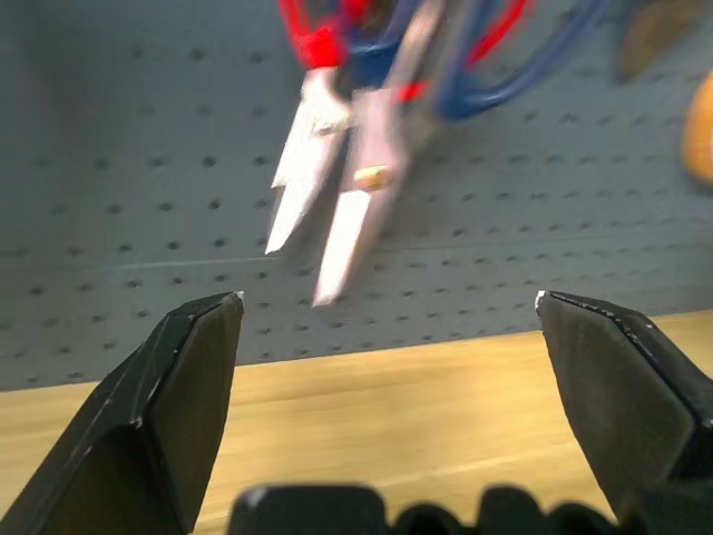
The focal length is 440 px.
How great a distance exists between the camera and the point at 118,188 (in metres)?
0.221

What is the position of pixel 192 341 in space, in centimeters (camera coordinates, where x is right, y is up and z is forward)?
(-2.8, -1.2, 7.5)

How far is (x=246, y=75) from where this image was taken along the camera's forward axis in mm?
197

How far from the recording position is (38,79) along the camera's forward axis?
0.605 ft

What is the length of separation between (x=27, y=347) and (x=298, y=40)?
9.91 inches

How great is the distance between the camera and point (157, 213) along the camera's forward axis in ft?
0.764

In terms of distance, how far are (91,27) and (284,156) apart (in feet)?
0.310

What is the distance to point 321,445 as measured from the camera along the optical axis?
0.277 metres

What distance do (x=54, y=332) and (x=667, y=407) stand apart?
12.32 inches

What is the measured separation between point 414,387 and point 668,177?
22.3 cm

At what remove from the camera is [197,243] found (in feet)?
0.817

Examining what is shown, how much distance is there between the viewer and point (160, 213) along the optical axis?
23.3 cm

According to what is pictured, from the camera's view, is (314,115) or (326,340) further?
(326,340)

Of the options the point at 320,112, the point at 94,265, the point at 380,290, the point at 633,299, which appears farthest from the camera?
the point at 633,299

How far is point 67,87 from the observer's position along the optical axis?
18.8 centimetres

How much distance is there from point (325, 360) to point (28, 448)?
192mm

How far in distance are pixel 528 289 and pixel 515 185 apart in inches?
3.89

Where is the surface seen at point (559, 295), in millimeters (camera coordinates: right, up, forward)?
(45, -6, 98)

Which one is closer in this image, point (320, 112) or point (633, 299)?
point (320, 112)

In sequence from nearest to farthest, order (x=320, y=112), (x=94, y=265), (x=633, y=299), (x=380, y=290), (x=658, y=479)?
(x=658, y=479) → (x=320, y=112) → (x=94, y=265) → (x=380, y=290) → (x=633, y=299)

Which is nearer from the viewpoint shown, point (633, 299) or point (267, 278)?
point (267, 278)

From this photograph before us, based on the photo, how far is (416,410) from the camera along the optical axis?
0.301 m

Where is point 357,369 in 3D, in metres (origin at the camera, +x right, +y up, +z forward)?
(0.001, -0.074, 0.325)
